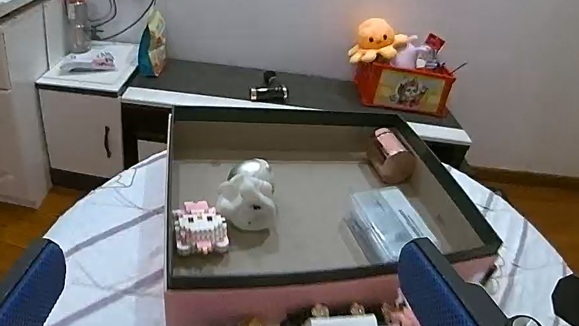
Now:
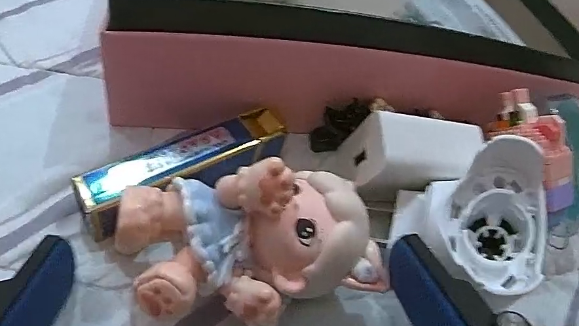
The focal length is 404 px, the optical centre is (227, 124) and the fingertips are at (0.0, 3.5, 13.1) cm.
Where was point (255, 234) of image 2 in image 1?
out of view
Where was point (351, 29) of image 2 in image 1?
[299, 278]
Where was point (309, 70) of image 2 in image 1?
[277, 298]
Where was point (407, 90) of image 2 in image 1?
[336, 295]
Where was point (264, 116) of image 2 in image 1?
[252, 321]
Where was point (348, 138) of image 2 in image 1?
out of view
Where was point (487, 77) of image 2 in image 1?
[388, 280]
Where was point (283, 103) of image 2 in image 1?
[263, 312]
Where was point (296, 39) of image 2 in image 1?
[267, 287]
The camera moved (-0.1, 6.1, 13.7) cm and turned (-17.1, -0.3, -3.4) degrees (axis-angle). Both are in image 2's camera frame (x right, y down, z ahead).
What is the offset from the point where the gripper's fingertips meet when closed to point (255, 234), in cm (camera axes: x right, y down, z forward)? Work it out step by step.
Same point in image 1: out of view, so can't triangulate
Depth ≈ 10.6 cm
Right of the camera = (x - centre x) × depth / focal length = (255 - 227) × 10.6 / 404 = 0.7 cm
Down from the camera = (y - centre y) × depth / focal length = (234 - 124) × 10.6 / 404 = 2.9 cm
Offset = (right, down, depth) - fingertips = (0.7, 2.9, 10.6) - (0.0, 3.5, 13.1) = (0.7, -0.6, -2.5) cm
Is that point where the fingertips would close? maybe
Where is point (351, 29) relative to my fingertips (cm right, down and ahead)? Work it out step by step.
Same point in image 1: (299, 278)
Lens distortion: too large to triangulate
Depth ≈ 13.8 cm
Right of the camera ≈ 4.5 cm
Down from the camera ≈ -3.4 cm
Offset = (right, down, depth) - fingertips = (4.5, -3.4, 13.8) - (0.0, 3.5, 13.1) = (4.5, -6.9, 0.7) cm
Is that point where the fingertips would close? no
